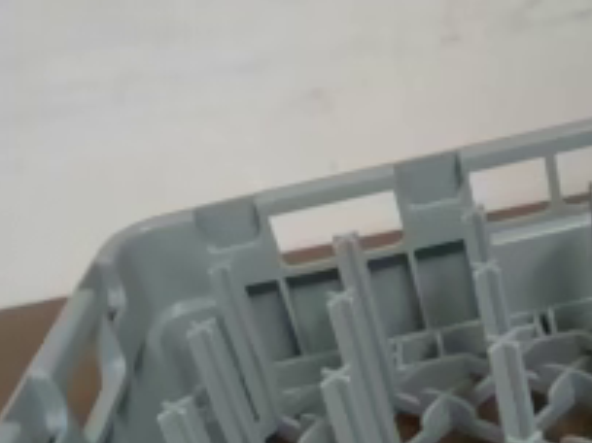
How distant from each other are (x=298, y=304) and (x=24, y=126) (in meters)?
0.261

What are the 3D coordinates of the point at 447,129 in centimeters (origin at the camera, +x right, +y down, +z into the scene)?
(9.6, -5.7, 59.7)

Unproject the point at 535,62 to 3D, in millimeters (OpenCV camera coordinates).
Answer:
(146, -96, 573)

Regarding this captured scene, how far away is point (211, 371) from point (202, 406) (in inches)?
2.08

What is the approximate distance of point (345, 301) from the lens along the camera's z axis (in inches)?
14.47

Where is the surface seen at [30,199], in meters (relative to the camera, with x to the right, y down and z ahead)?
(-0.170, -0.012, 0.654)

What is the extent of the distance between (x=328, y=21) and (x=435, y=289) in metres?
0.204

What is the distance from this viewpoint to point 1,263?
67.6 cm

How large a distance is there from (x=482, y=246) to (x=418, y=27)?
197 mm

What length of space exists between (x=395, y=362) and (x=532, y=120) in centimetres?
21.2

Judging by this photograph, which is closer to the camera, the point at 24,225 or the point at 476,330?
the point at 476,330

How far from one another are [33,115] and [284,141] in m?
0.157

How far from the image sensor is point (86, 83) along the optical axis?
619mm

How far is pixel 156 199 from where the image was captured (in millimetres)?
642

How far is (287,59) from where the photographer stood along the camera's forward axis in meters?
0.595

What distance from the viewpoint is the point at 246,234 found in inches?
17.86

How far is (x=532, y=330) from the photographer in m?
0.434

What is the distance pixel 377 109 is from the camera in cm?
59.8

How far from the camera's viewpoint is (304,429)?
1.387ft
